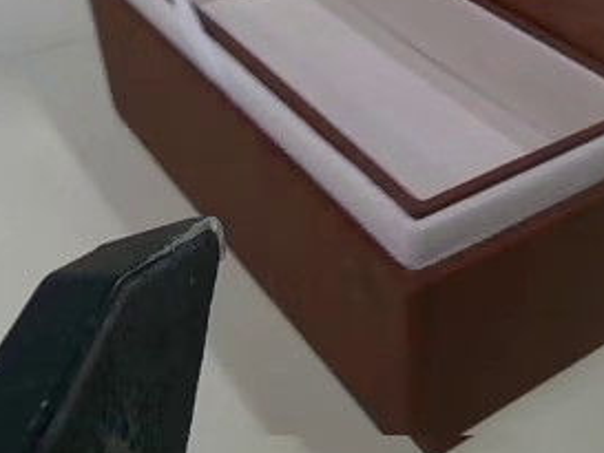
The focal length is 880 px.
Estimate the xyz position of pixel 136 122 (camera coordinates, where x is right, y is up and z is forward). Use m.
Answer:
(-0.049, 0.032, 0.275)

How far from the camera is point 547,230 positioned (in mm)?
161

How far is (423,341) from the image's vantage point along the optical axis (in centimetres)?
15.7

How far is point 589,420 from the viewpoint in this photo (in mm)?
182

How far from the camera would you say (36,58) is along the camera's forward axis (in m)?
0.328

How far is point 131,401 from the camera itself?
79 millimetres

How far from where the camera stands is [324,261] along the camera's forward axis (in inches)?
6.95

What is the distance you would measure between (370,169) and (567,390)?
71 millimetres

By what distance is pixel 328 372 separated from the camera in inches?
7.84

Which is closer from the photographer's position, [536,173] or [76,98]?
[536,173]

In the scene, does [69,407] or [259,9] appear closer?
[69,407]

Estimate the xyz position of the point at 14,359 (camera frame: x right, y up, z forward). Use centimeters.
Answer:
(-2.1, -1.0, 7.1)

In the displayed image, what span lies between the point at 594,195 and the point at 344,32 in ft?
0.396

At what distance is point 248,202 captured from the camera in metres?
0.204

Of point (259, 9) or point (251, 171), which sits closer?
point (251, 171)

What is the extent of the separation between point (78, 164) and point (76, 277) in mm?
199

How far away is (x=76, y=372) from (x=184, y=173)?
0.589ft
